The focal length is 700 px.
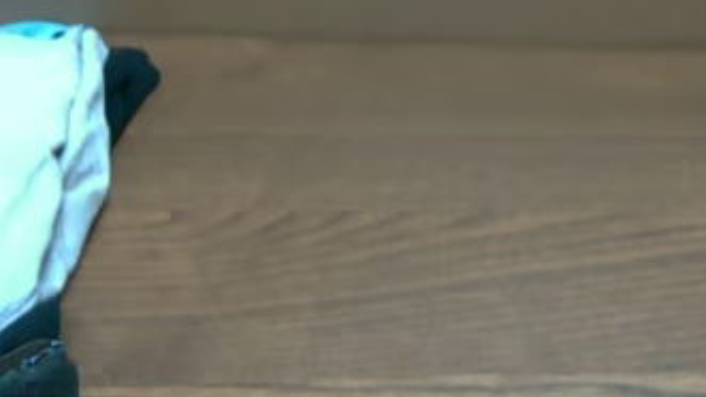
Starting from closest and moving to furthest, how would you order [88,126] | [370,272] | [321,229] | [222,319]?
[222,319] → [370,272] → [321,229] → [88,126]

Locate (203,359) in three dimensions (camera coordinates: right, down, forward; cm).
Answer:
(-6.4, 7.0, 31.7)

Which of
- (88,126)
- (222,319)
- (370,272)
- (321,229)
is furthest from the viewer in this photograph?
(88,126)

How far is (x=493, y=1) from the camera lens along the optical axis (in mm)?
586

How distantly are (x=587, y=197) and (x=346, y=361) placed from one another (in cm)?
19.3

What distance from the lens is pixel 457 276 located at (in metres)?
0.360

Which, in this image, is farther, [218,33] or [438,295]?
[218,33]

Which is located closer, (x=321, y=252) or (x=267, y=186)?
(x=321, y=252)

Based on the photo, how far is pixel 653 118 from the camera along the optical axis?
19.71 inches

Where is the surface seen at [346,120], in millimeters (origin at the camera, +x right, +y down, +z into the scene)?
(-4, -55, 492)

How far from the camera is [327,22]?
23.71 inches

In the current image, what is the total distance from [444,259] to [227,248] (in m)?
0.115

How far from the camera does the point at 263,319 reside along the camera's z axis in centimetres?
33.7

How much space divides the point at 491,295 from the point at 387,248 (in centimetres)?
6.3

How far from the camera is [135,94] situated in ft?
1.648

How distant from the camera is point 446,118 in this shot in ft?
1.630

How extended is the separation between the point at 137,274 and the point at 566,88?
0.352m

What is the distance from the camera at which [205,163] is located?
0.446m

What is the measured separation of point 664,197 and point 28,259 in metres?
0.351

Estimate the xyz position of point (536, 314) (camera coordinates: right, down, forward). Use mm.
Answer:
(90, 57, 339)

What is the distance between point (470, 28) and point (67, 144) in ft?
1.162

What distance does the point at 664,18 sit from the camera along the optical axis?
0.594 metres

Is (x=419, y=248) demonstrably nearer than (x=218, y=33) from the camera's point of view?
Yes
